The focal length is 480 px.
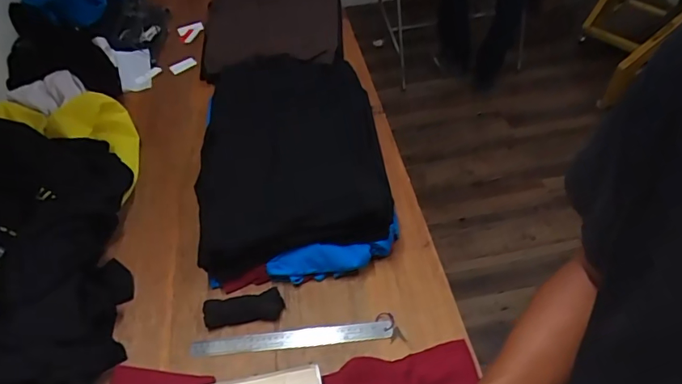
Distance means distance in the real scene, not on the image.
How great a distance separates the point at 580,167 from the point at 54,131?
0.995 meters

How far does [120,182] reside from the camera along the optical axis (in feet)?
3.199

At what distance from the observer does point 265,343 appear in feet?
2.520

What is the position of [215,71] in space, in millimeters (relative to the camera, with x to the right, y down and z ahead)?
(-300, -289, 1164)

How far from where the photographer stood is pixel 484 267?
5.570 ft

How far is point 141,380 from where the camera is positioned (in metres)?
0.741

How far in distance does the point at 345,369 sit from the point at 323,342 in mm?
95

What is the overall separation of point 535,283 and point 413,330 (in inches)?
42.14

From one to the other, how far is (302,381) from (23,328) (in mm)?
444

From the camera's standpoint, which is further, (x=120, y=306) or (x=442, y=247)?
(x=442, y=247)

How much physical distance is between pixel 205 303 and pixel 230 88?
50.8cm

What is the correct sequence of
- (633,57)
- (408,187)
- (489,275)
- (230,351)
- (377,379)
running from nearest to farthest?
(377,379)
(230,351)
(408,187)
(489,275)
(633,57)

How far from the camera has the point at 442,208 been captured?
187.8 cm

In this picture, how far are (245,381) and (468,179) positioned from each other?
5.248 ft

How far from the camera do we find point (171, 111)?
1.178 metres

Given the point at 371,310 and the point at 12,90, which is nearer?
the point at 371,310

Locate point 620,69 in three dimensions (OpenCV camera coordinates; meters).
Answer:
(1.244, -0.546, 2.109)

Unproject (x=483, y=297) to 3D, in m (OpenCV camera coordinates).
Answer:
(0.485, 0.358, 1.616)

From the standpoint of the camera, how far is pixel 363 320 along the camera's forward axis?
30.90 inches

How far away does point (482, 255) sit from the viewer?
1.731 metres

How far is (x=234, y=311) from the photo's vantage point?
79.8 centimetres

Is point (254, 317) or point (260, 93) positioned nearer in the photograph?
point (254, 317)

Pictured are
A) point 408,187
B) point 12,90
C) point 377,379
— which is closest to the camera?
point 377,379
